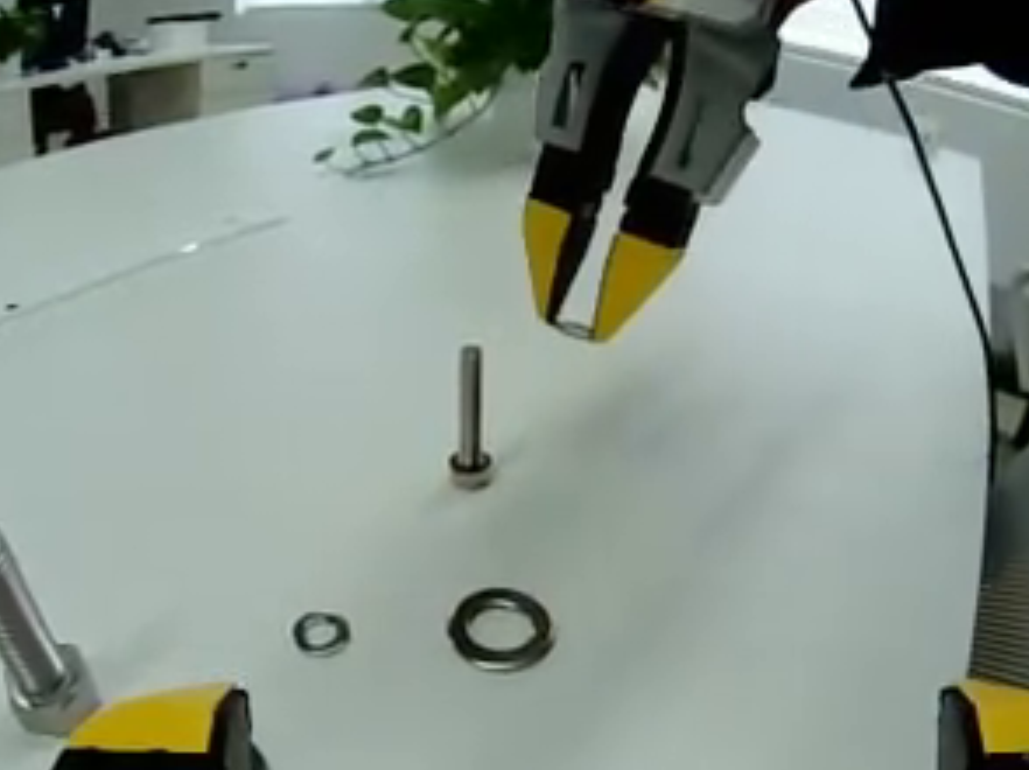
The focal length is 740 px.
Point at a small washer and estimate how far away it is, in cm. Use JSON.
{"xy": [481, 603], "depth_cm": 24.7}
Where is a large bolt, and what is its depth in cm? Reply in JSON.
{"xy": [54, 694], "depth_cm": 17.0}
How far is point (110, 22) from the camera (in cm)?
428.8
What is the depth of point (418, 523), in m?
0.29
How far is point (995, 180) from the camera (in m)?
1.84
